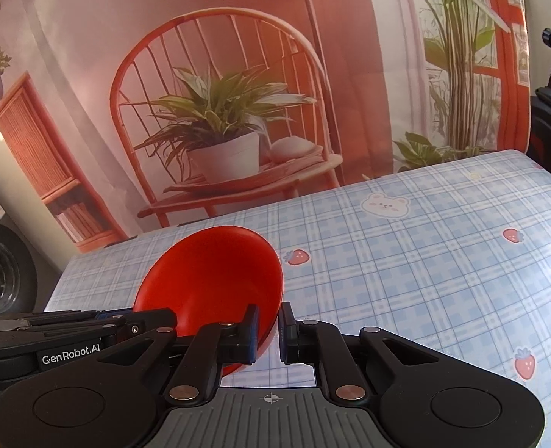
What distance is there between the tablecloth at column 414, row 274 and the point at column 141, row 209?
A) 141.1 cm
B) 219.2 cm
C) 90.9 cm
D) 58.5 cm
D
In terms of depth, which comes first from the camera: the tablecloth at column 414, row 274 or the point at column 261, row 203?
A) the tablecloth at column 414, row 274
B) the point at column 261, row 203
A
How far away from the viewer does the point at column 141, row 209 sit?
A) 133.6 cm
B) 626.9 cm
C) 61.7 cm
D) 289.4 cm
C
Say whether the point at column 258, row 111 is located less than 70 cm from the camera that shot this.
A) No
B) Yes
B
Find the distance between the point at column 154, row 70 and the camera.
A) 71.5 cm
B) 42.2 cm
B
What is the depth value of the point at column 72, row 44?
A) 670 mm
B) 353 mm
B
